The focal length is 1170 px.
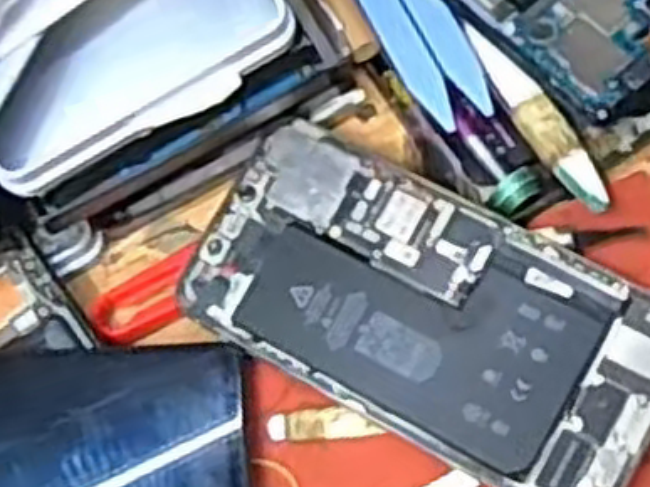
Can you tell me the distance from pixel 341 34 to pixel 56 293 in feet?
0.420

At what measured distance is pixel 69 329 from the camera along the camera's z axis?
38.0 cm

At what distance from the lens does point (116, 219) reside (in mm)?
411

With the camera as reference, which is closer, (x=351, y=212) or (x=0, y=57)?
(x=0, y=57)

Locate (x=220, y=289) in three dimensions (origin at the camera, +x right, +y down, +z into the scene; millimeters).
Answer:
(-35, 15, 388)

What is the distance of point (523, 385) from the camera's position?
35.8cm

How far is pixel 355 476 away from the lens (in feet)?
1.214

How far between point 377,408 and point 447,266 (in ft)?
0.167

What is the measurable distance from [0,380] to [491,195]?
16.7 cm

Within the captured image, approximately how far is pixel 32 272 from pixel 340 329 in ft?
0.341

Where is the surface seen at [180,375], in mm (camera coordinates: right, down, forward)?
(-46, 42, 374)

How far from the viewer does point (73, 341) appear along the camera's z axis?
37.8 centimetres

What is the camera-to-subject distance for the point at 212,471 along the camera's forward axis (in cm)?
36.1

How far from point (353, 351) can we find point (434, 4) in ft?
0.411

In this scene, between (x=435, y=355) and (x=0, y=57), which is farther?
(x=435, y=355)

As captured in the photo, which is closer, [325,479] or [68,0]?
[68,0]

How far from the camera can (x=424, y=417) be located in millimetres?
360

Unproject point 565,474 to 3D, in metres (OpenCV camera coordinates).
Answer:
(0.073, 0.070, 0.351)

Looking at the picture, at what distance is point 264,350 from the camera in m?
0.378

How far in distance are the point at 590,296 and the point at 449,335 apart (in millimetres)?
46

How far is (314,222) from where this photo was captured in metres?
0.385
